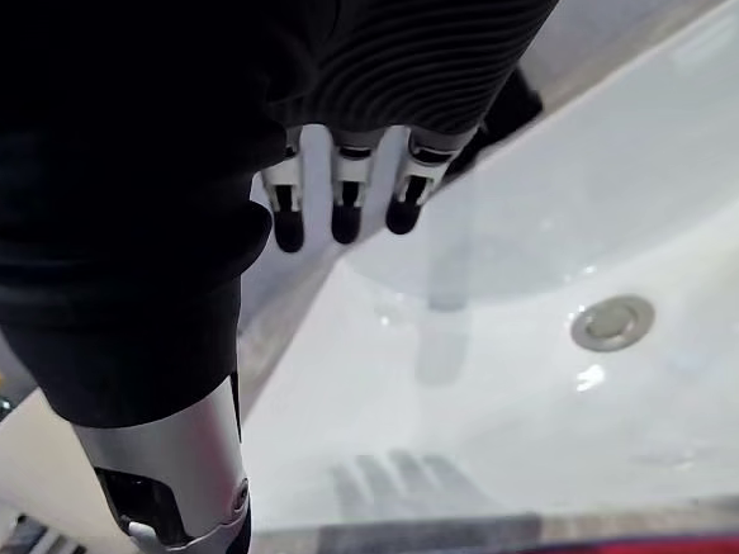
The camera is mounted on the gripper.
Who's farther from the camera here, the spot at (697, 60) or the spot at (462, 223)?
spot at (462, 223)
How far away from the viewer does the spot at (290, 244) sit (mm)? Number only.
153
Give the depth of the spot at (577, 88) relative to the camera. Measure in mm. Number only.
325
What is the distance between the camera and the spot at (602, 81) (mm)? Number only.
296
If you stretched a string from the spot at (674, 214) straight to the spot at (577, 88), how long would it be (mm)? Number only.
130
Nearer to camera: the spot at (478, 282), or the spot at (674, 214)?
spot at (674, 214)
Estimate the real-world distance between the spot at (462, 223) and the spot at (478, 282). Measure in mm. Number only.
65
